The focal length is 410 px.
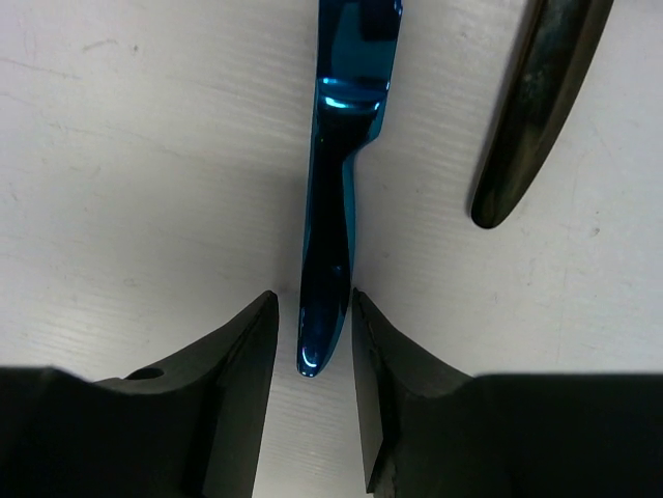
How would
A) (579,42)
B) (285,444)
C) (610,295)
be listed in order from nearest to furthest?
1. (579,42)
2. (610,295)
3. (285,444)

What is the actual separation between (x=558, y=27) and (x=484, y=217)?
0.051 metres

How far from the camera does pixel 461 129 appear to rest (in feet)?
0.364

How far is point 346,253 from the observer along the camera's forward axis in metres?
0.132

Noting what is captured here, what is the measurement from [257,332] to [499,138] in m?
0.083

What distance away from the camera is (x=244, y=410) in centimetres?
9.4

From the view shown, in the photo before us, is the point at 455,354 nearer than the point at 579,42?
No

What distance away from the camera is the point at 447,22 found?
0.319ft

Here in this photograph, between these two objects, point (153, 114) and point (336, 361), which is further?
point (336, 361)

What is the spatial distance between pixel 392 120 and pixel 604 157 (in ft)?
0.196

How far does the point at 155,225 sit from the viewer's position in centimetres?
13.9

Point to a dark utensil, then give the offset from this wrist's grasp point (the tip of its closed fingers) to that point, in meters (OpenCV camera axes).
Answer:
[540,104], offset (0.059, -0.055, -0.048)

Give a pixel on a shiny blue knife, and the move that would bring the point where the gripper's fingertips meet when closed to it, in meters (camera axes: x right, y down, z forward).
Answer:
(329, 208), offset (0.006, -0.031, -0.027)

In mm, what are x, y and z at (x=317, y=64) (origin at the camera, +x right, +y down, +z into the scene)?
(-4, -48, 101)

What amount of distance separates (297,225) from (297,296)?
3.0 cm

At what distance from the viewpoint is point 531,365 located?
15.6cm

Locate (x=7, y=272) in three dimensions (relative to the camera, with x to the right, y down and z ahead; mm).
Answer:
(-127, 7, 158)

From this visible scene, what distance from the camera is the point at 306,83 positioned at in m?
0.109

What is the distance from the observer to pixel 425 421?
4.8cm
